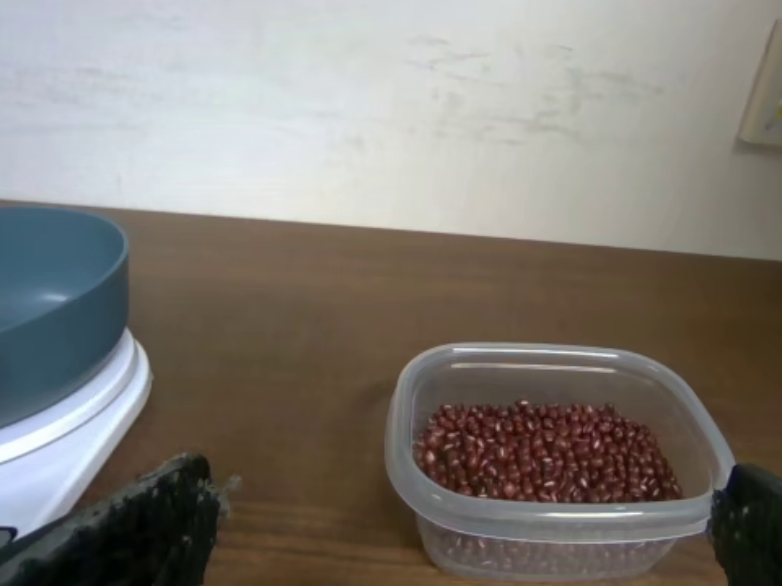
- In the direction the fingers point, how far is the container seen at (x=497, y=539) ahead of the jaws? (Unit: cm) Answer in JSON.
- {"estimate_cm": 9.3}
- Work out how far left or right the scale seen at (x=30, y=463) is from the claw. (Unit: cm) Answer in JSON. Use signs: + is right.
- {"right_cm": -22.2}
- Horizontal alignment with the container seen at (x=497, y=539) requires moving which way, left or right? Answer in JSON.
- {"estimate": "right"}
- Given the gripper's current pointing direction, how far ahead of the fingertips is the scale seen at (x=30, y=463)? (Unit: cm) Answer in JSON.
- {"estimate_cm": 12.9}
